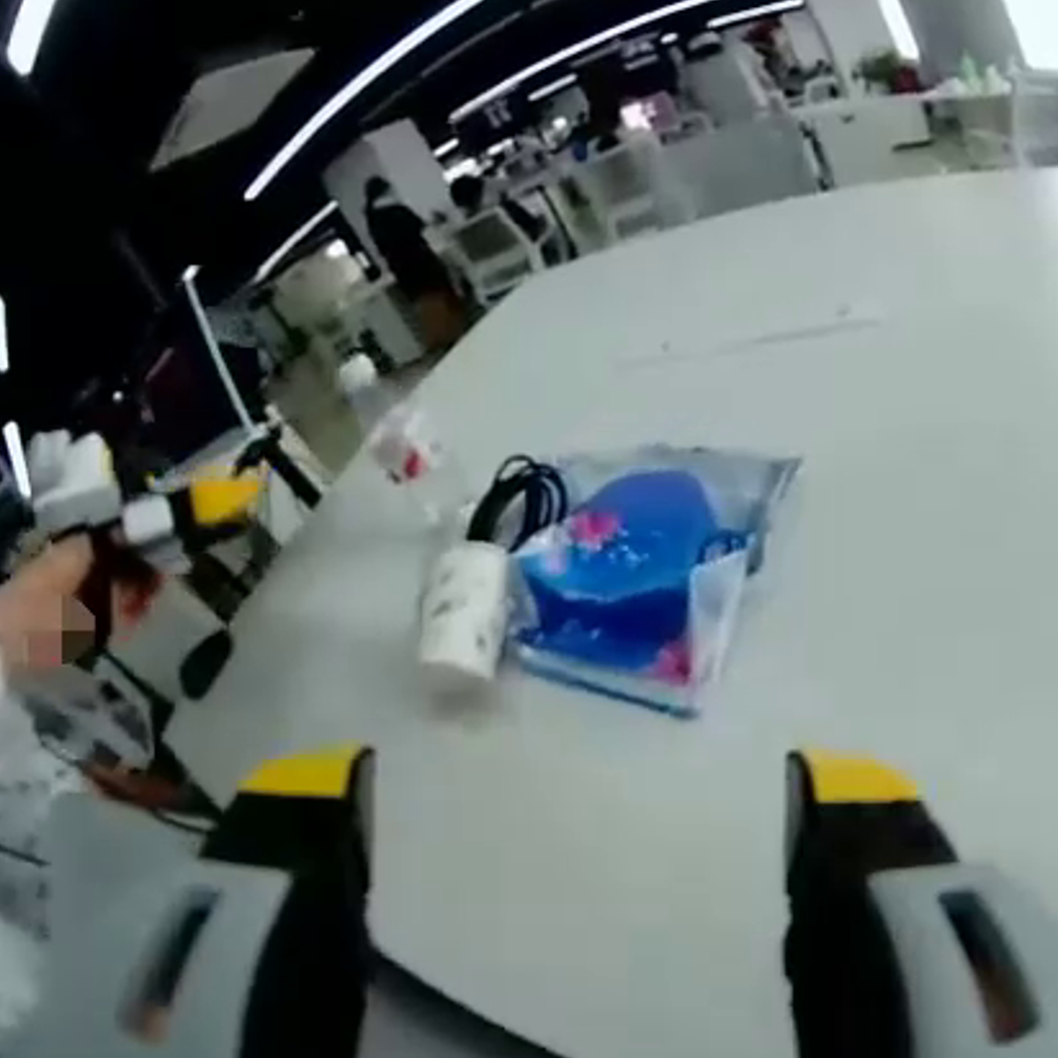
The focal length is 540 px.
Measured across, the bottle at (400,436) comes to 58 mm.
